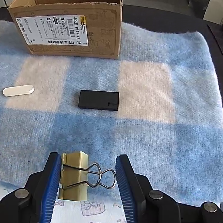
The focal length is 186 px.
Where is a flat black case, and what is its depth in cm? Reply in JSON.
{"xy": [99, 100], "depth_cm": 31.1}
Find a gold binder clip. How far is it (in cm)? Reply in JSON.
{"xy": [75, 175], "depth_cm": 12.1}
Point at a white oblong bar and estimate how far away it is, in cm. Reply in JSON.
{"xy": [18, 90], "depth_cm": 32.6}
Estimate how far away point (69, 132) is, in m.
0.294
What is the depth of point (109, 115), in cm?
30.4
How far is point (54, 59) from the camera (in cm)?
36.6
